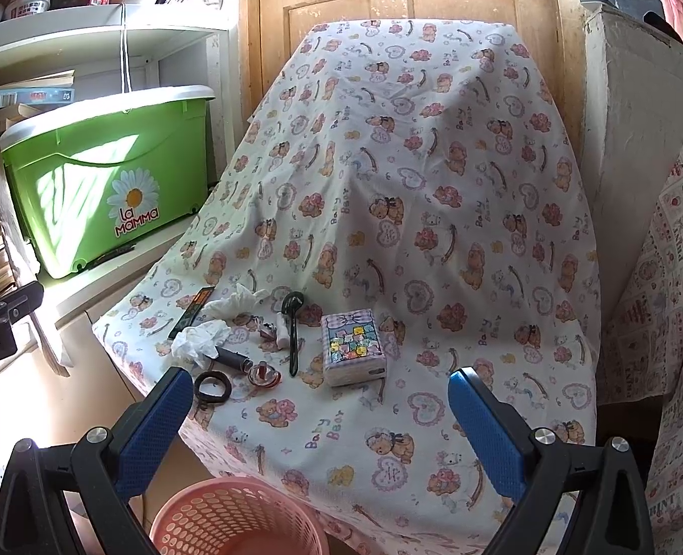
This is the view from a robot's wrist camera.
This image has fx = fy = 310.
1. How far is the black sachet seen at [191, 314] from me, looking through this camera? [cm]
In camera coordinates, the black sachet seen at [191, 314] has a depth of 33.8 centimeters.
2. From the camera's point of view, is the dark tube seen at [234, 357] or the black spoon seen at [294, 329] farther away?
For the black spoon seen at [294, 329] versus the dark tube seen at [234, 357], the deeper object is the black spoon.
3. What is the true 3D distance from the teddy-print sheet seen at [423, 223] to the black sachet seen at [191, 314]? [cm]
The estimated distance from the black sachet seen at [191, 314] to the teddy-print sheet seen at [423, 223] is 28.4 centimeters.
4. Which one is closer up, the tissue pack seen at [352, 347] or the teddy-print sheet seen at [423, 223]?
Between the tissue pack seen at [352, 347] and the teddy-print sheet seen at [423, 223], the one closer to the camera is the tissue pack.
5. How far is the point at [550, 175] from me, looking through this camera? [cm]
Looking through the camera, the point at [550, 175] is about 33.3 centimeters away.
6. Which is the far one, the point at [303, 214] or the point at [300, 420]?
Depth comparison of the point at [303, 214] and the point at [300, 420]: the farther is the point at [303, 214].
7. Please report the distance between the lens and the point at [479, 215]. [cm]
Judging by eye, the point at [479, 215] is 31.7 centimeters from the camera.
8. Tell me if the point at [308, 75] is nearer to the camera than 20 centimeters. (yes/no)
no
